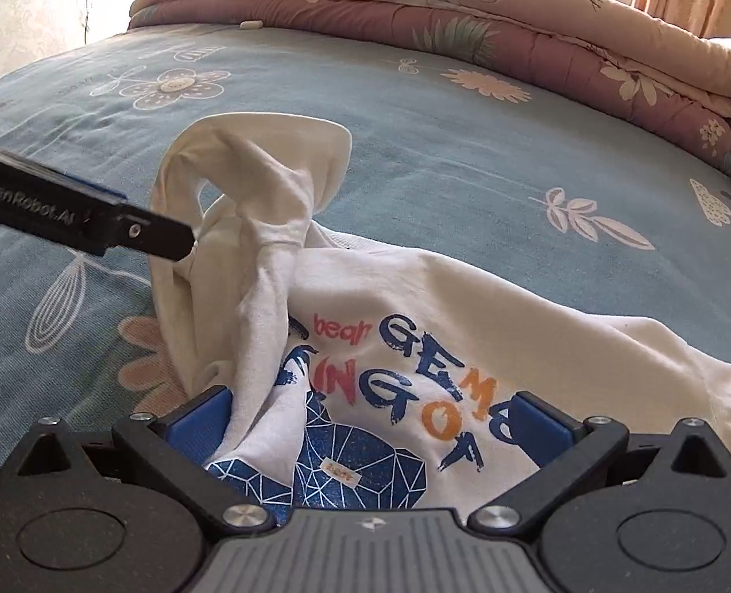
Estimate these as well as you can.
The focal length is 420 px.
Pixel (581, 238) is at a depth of three hundred twenty-two millimetres.
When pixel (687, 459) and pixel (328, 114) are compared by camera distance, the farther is pixel (328, 114).
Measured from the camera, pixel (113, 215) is one hundred thirty-four millimetres away.
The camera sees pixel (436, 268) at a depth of two hundred fifteen millimetres.
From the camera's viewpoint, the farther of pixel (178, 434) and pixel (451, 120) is pixel (451, 120).
